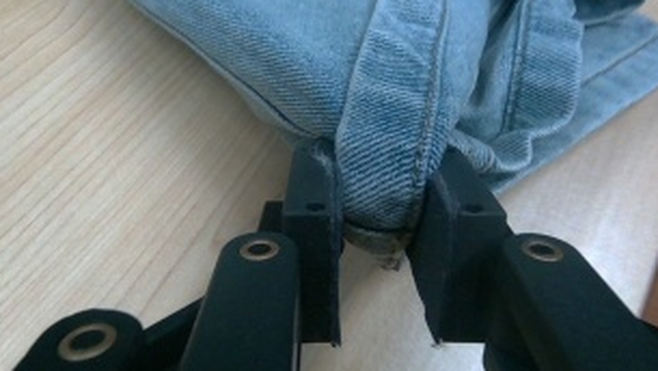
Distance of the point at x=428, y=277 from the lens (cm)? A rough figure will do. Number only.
9
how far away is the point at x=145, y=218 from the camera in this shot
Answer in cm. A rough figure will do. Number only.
16
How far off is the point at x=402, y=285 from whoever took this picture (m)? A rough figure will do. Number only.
0.15
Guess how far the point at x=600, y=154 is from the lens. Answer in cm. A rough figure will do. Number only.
17
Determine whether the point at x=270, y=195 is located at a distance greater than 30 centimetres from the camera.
no
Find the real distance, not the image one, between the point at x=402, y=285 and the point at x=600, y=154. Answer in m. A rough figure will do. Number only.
0.09
